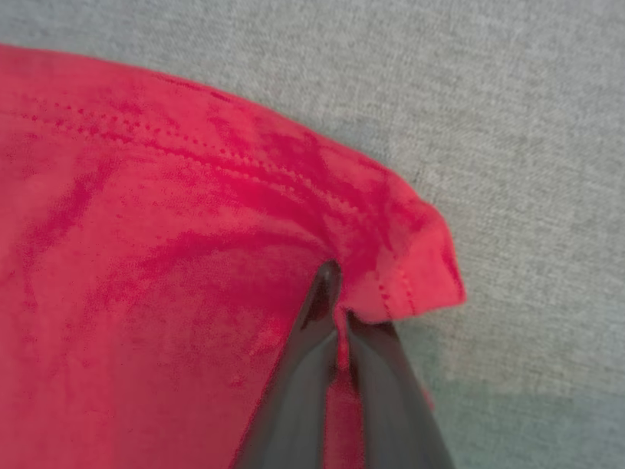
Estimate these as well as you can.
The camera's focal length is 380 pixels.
Range to pixel (60, 346)? I need it in cm. 9.7
Let me know the depth of pixel (145, 316). I need it in cm. 9.6
From where this photo was taken, how far away is pixel (381, 145)? I need it in cm. 8.9
What distance is pixel (77, 468) from the camera at? I need it in cm. 9.4
Now find how far pixel (491, 405) is from pixel (455, 298). I need it in cm. 2.9
what's the real distance pixel (60, 346) to pixel (574, 19)
I need it in cm. 15.2
From where this photo was taken, how far away is pixel (574, 19)? I need it in cm. 8.6
